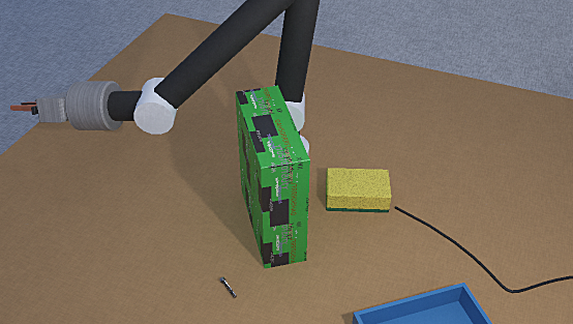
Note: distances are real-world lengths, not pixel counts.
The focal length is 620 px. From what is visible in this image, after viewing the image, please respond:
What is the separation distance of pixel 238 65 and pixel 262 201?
21.17 inches

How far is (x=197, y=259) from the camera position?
86.3 centimetres

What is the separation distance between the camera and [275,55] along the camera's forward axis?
1.27m

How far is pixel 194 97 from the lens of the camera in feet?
3.79

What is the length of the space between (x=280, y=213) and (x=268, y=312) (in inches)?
5.14

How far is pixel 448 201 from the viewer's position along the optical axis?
3.121ft

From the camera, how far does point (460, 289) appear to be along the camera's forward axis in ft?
2.59

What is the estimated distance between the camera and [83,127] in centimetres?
91.7

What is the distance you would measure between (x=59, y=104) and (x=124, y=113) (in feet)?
0.32

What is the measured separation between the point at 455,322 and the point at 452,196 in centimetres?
23.6

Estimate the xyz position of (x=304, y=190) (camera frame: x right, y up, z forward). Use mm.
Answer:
(22, -36, 770)

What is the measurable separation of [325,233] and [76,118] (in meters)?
0.40

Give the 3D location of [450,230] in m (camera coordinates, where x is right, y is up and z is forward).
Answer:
(0.239, -0.100, 0.906)

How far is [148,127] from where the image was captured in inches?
35.11

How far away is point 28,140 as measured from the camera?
41.79 inches

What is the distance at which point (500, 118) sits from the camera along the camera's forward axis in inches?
43.64

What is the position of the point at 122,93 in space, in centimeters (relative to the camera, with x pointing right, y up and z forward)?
(-24.0, 10.0, 90.3)
